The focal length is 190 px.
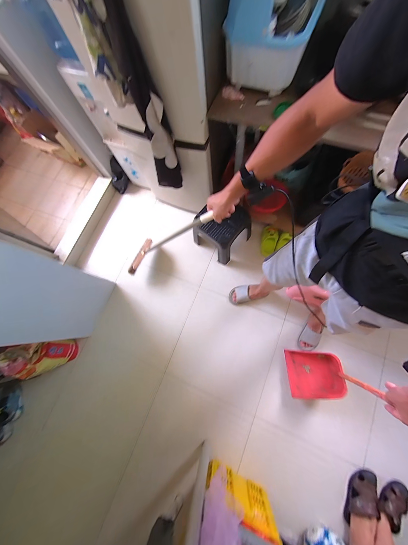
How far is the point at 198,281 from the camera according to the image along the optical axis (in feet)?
4.66

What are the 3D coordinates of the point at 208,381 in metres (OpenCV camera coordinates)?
(0.027, 0.712, 1.263)

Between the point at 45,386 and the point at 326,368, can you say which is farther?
the point at 45,386

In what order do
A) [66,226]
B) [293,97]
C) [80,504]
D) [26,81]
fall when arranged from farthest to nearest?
1. [66,226]
2. [80,504]
3. [26,81]
4. [293,97]

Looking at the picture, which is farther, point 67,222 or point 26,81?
point 67,222

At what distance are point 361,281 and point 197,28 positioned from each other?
0.94m

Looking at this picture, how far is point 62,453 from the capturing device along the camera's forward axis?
3.914 feet

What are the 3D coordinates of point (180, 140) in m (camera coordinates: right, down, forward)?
(-0.111, -0.609, 0.891)

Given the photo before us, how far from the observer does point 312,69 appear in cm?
66.6

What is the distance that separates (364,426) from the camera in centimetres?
117.5

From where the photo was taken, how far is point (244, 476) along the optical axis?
1121 mm

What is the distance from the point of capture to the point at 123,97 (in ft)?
2.31

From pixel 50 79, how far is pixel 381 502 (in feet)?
8.77

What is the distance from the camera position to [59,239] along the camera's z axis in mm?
1494

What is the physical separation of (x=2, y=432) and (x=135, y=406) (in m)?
0.86

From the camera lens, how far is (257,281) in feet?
4.30

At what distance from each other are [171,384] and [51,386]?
31.87 inches

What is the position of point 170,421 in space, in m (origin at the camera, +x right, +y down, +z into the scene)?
(-0.209, 0.921, 1.196)

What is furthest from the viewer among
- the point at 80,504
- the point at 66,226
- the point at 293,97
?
the point at 66,226

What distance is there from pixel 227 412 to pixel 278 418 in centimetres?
31.2

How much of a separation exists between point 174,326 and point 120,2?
4.611ft

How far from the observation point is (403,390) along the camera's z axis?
0.47 meters

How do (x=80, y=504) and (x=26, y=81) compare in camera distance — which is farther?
(x=80, y=504)
